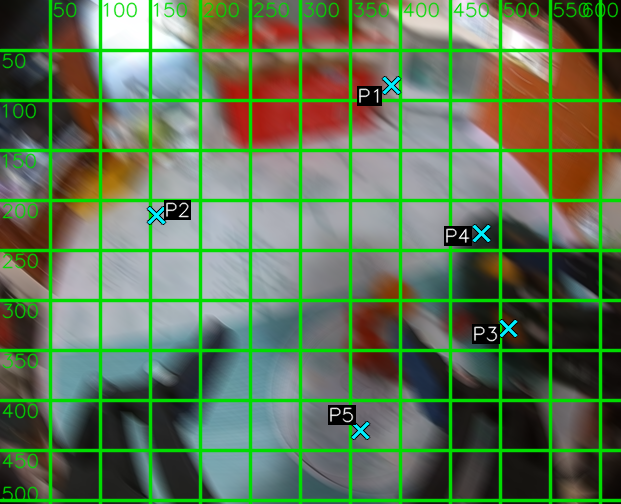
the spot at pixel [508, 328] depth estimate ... 7.2 inches
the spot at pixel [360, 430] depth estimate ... 7.0 inches
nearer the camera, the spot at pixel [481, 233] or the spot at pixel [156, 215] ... the spot at pixel [481, 233]
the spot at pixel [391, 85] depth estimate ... 14.4 inches
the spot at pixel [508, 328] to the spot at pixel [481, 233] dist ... 5.6 inches
